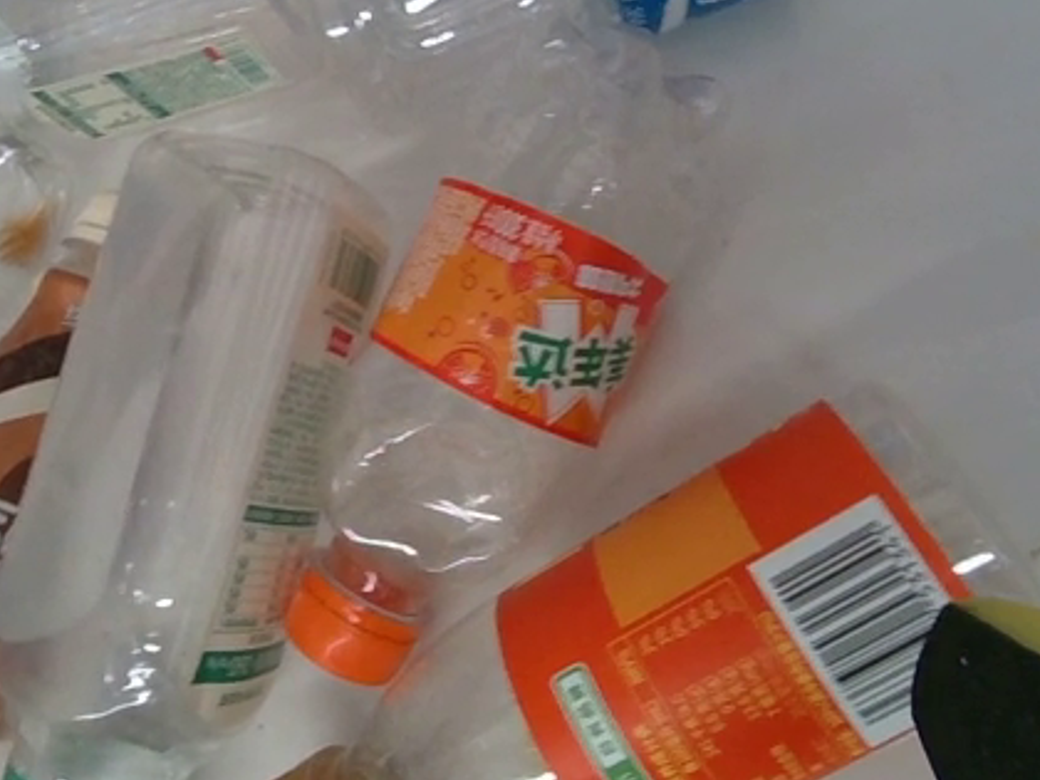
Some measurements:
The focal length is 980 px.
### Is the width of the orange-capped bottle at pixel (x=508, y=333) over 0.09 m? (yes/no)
No

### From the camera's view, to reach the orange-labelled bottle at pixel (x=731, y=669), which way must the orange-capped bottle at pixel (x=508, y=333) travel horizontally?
Right

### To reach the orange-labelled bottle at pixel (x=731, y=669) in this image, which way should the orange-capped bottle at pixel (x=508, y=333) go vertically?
Down

